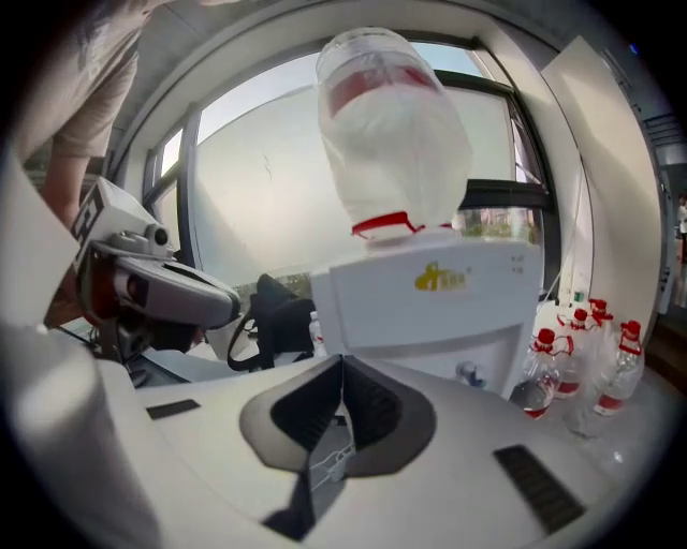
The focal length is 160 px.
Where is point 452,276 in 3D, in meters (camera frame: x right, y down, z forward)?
(0.110, 0.002, 0.150)

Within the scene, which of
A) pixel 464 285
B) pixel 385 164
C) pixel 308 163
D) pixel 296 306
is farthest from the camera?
pixel 308 163

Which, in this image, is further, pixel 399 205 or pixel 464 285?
pixel 399 205

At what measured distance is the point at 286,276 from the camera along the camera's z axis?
95.3cm

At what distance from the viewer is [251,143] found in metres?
0.813

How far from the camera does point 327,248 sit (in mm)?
886

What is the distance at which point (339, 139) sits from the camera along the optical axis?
0.209 m

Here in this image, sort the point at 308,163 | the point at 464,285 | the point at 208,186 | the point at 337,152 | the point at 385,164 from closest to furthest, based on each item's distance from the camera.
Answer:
the point at 464,285 → the point at 385,164 → the point at 337,152 → the point at 308,163 → the point at 208,186

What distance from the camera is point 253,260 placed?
96.5 centimetres

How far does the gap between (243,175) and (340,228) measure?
0.765 metres

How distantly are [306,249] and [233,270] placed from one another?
0.587 m

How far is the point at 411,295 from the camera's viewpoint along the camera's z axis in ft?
0.531

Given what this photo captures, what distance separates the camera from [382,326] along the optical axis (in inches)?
6.93

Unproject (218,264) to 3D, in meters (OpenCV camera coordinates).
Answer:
(-0.943, -0.072, 1.020)

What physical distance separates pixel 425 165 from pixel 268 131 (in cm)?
115.6

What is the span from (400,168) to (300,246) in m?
0.793

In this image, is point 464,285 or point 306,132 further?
point 306,132

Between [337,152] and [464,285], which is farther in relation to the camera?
[337,152]

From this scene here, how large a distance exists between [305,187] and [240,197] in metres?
0.464

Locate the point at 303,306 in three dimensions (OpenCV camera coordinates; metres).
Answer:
(-0.196, 0.148, 0.724)

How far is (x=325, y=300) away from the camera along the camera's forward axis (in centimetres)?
18.6

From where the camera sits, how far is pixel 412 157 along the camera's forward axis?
17.4 cm

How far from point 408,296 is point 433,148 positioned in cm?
19.5
